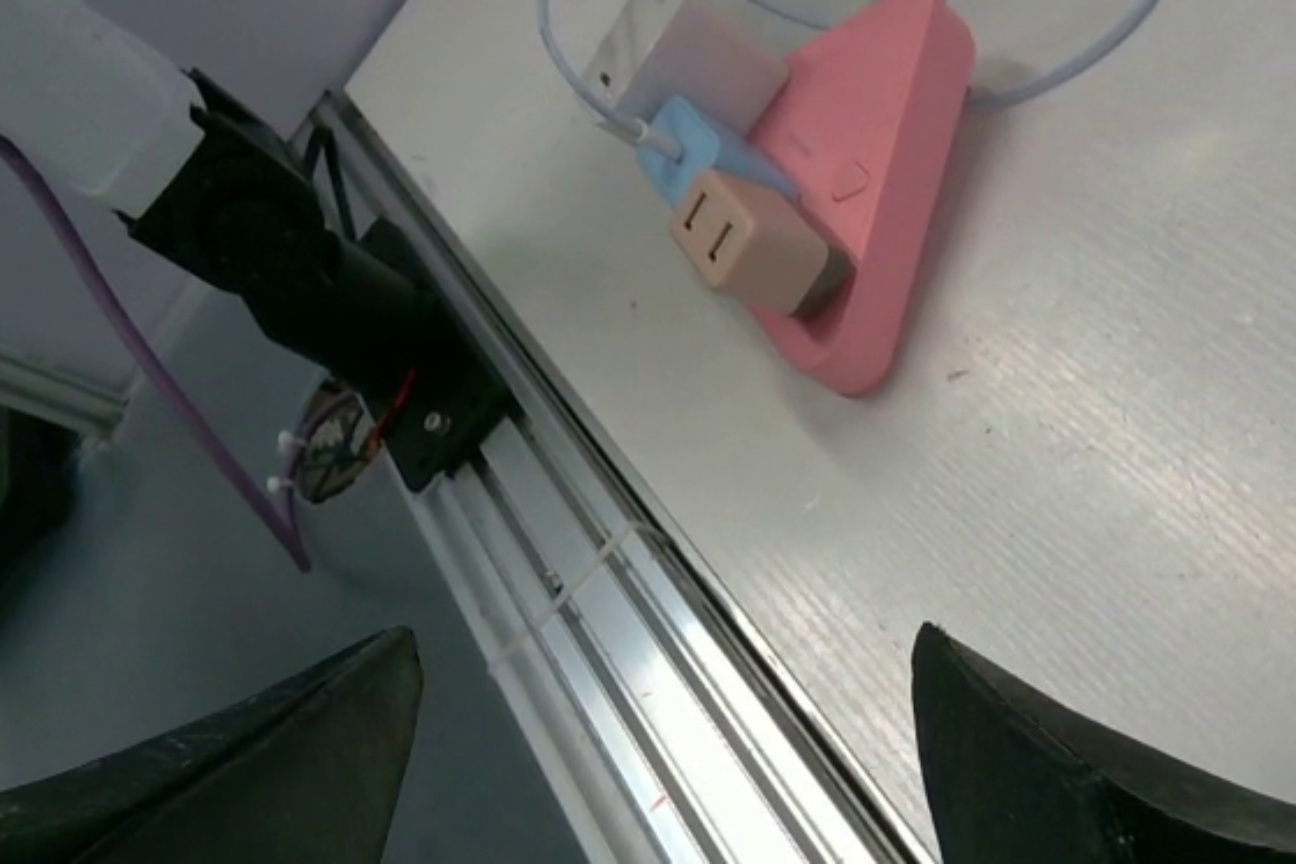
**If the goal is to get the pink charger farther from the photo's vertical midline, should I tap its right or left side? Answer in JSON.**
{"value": "left"}

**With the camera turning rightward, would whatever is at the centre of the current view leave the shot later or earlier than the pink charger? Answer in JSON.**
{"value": "earlier"}

